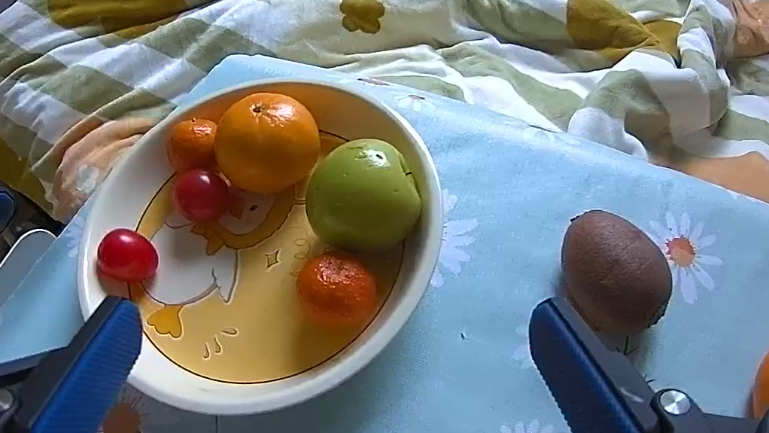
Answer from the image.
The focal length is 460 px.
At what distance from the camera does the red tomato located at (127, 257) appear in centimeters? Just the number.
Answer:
23.0
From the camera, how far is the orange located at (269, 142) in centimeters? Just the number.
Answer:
23.7
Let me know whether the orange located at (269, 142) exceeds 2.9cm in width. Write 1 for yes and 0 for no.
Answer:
1
